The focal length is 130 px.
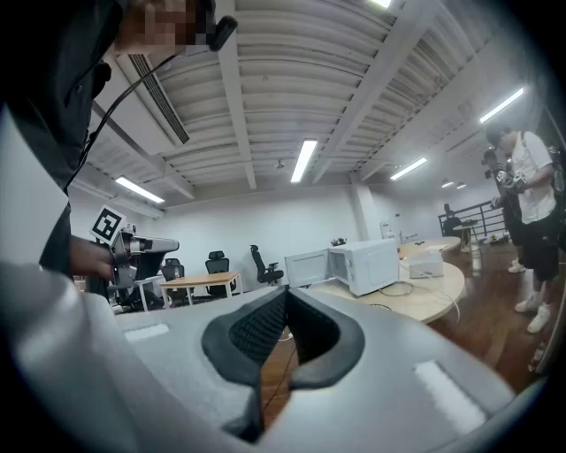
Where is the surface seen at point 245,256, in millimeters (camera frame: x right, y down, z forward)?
(-1001, 776, 3112)

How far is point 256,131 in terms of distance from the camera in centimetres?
185.0

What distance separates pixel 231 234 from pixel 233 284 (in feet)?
4.074

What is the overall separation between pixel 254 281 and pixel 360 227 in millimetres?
3228

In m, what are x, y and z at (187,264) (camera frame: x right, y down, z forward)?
(-2.527, 1.047, 2.893)

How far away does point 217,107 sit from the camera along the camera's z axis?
1290 mm

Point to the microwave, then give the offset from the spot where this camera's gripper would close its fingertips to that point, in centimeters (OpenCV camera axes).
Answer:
[367, 263], offset (40.1, 13.9, 47.9)

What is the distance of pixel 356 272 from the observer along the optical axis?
0.576 meters

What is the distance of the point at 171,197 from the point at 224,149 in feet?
7.795

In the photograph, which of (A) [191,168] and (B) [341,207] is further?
(B) [341,207]

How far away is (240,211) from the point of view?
325.2 centimetres

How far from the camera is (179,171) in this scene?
229.0cm

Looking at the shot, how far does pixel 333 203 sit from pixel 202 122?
3.406 metres

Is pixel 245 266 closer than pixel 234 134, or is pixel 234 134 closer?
pixel 234 134

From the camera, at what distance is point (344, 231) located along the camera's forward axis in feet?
11.520

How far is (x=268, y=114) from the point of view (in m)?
1.576

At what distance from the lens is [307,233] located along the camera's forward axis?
3.376m
